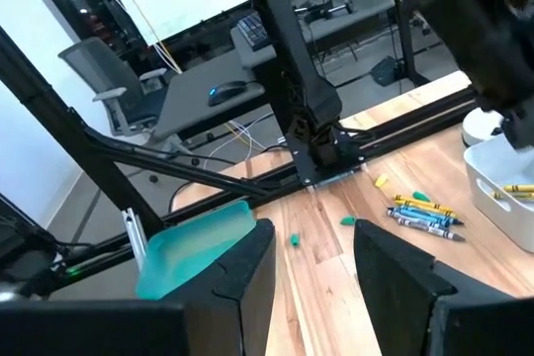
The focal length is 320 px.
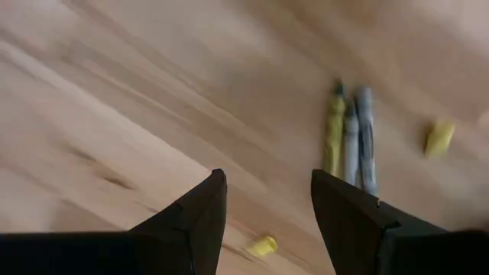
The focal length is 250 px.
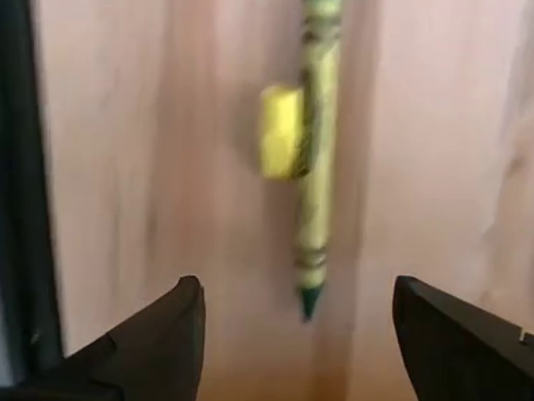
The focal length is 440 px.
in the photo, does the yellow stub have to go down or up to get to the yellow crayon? Down.
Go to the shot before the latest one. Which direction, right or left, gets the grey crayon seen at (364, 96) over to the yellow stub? Right.
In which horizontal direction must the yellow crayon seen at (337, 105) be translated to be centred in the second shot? Left.
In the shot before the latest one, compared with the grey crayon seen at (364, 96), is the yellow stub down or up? Down.
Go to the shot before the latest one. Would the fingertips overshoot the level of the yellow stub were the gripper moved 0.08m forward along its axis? Yes.
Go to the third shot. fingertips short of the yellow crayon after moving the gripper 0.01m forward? Yes.
